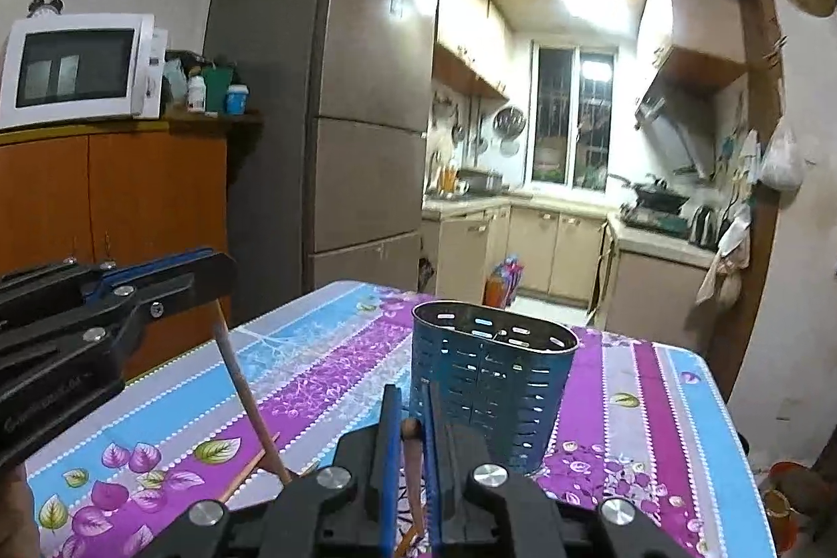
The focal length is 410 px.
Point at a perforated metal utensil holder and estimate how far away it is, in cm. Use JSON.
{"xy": [501, 365], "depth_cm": 32.9}
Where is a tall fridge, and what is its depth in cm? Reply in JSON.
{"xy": [326, 24], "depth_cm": 83.2}
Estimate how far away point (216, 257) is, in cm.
14.2
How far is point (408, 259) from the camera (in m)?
1.430
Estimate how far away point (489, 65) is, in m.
2.569
